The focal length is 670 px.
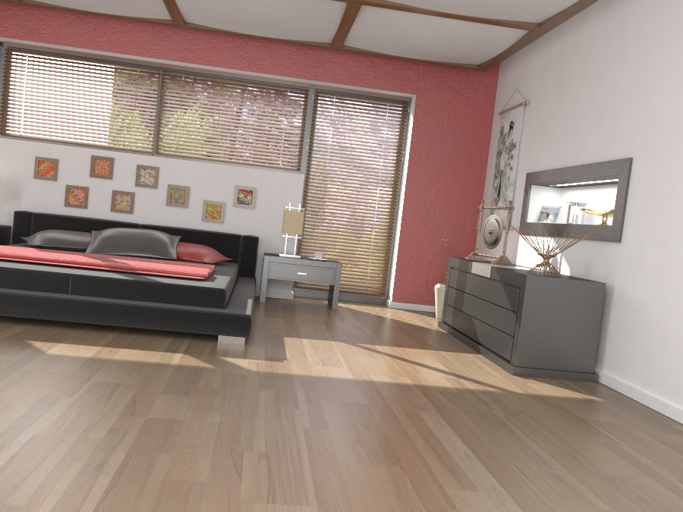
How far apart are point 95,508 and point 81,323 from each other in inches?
102

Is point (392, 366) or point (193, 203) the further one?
point (193, 203)

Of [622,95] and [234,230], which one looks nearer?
[622,95]

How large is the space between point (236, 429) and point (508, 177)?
167 inches

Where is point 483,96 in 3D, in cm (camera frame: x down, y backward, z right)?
(-157, -665, 140)

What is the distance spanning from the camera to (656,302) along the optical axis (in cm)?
363

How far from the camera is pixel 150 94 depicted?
21.2 feet

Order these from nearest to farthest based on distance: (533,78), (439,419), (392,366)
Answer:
(439,419), (392,366), (533,78)

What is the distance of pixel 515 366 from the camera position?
402cm

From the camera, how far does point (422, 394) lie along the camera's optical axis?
3.28 meters

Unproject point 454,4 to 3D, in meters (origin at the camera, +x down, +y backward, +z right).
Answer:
(-1.70, -4.56, 0.76)

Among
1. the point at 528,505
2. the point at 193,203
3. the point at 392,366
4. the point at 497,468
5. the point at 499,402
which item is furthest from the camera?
the point at 193,203

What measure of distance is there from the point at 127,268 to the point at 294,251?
227 centimetres

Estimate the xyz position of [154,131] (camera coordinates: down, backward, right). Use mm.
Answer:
(-1202, -6527, -1808)

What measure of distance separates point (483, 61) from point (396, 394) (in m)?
3.93

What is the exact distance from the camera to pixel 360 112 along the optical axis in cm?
670

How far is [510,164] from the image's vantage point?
19.7 ft

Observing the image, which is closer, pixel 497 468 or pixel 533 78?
pixel 497 468

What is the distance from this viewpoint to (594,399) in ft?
11.8

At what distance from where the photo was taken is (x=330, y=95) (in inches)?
264

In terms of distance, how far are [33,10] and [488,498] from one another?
5985 millimetres

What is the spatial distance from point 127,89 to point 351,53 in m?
2.17

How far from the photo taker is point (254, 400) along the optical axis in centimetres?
285
